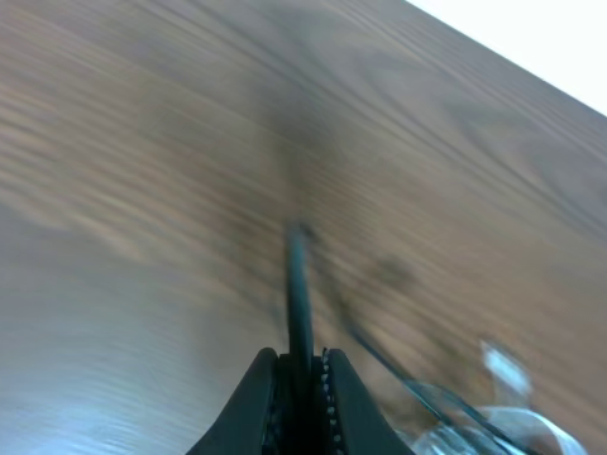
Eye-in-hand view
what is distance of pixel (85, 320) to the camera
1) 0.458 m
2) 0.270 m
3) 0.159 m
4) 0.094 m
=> 2) 0.270 m
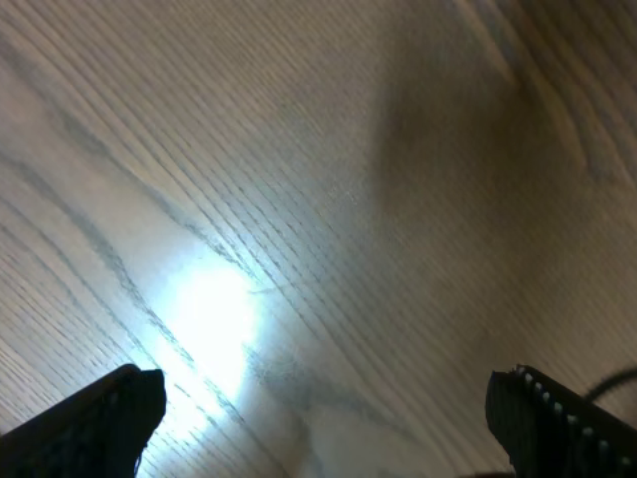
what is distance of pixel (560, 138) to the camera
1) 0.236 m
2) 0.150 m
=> 1) 0.236 m
